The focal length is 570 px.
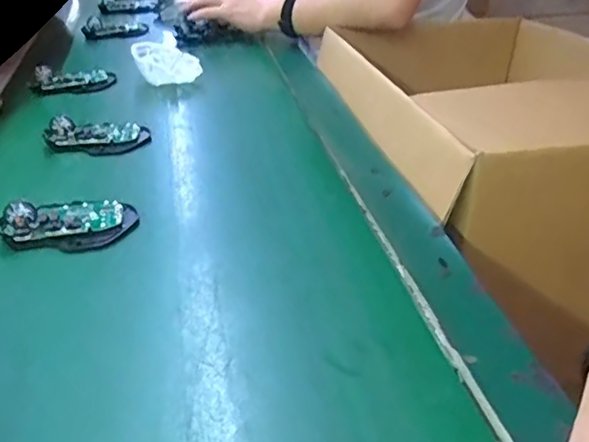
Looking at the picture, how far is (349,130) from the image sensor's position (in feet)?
2.385

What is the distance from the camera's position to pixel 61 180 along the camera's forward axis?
0.615 m

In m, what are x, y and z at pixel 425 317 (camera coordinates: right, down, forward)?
(0.097, 0.071, 0.420)

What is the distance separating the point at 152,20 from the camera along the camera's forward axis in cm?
132.7

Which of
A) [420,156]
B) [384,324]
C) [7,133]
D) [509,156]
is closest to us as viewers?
[384,324]

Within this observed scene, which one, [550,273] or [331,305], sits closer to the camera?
[331,305]

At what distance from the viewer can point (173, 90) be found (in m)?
0.876

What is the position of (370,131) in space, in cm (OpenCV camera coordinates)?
(9.9, -11.6, 73.9)

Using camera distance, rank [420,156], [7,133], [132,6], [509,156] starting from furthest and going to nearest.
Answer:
[132,6] → [7,133] → [420,156] → [509,156]

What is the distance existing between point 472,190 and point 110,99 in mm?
570

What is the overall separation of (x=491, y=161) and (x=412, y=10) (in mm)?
643

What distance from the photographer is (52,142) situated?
26.74 inches

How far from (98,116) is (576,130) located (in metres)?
0.881

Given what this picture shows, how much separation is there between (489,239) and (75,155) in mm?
470

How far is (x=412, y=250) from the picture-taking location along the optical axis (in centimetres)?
48.0

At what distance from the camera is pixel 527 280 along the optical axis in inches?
24.19

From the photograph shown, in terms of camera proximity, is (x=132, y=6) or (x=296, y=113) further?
(x=132, y=6)

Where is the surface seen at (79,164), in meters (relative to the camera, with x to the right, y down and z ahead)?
(-0.245, -0.065, 0.646)

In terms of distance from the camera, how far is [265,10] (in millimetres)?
1140

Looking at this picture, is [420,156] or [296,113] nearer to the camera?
[420,156]

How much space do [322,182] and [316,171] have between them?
0.78 inches

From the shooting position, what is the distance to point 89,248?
19.45 inches

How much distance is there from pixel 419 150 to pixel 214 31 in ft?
2.338
